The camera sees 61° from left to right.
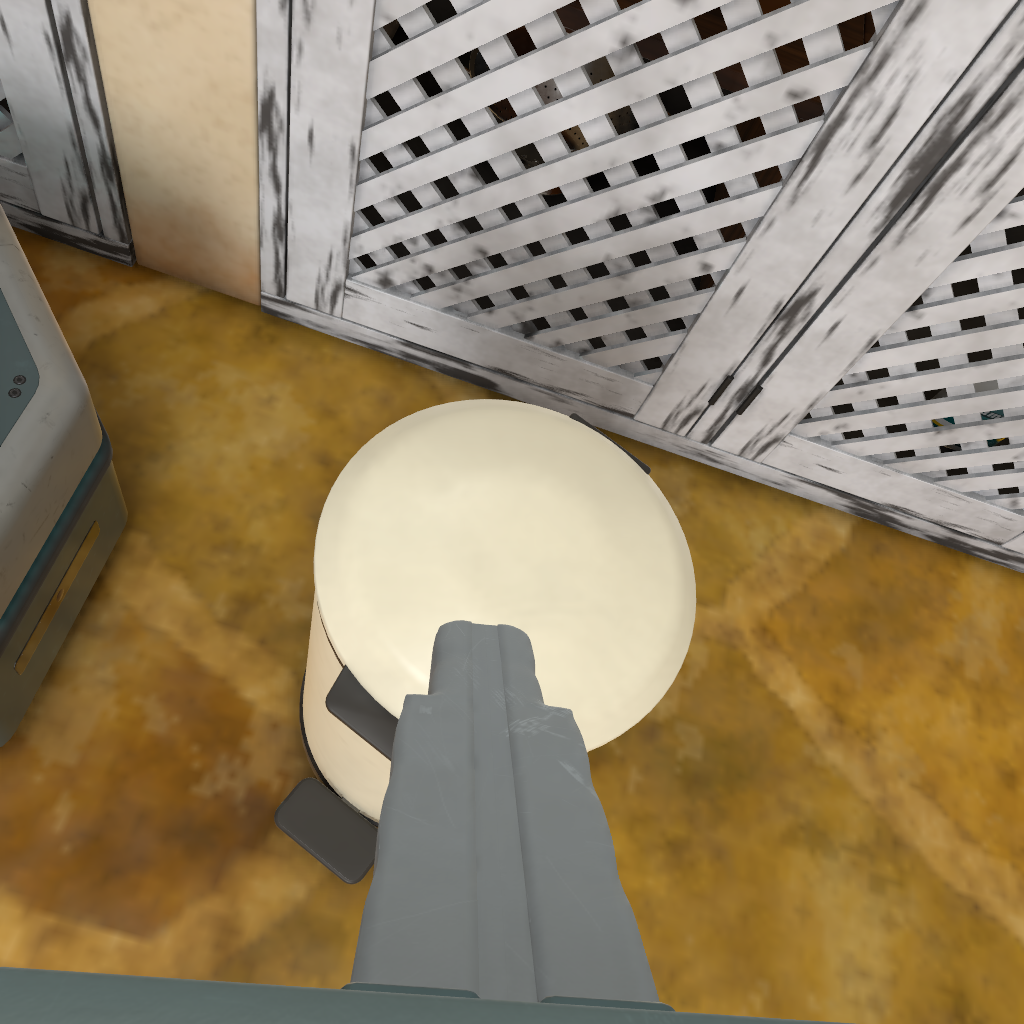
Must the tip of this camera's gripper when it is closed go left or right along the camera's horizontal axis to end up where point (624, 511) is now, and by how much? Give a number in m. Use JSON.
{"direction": "right", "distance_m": 0.081}

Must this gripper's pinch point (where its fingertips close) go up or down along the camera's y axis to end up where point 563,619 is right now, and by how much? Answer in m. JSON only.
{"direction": "down", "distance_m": 0.026}

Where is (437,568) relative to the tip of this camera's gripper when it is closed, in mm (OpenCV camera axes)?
(-36, -4, 307)

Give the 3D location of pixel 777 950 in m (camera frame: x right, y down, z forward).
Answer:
(0.255, 0.421, 0.838)

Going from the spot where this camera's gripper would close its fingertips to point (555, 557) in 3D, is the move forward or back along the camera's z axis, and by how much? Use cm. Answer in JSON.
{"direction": "forward", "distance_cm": 32.6}

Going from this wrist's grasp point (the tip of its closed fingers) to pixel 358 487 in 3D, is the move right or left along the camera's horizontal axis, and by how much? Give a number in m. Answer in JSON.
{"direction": "left", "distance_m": 0.087}

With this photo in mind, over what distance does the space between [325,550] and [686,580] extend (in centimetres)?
23.2

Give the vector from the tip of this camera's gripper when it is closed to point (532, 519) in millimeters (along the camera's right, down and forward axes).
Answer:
(20, -33, 334)

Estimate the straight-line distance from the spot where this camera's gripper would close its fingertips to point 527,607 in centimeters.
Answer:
30.8

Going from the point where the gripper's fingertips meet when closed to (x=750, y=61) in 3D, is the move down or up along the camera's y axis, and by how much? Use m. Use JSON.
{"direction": "up", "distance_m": 0.379}

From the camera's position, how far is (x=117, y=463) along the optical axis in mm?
905

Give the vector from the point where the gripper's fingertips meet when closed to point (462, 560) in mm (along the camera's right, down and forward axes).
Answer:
(-21, -9, 311)

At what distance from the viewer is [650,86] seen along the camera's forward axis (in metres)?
0.69

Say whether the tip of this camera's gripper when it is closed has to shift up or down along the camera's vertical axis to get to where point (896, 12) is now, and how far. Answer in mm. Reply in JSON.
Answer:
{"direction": "up", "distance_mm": 382}

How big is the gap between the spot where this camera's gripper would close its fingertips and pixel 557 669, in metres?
0.31

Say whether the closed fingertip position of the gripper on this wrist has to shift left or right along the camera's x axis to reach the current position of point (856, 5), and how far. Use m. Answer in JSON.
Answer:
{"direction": "right", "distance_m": 0.248}

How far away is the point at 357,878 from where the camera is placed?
73.9 cm

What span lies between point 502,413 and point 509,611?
5.81 inches

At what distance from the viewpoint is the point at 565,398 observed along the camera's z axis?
3.414 ft

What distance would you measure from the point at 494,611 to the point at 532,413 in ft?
0.51
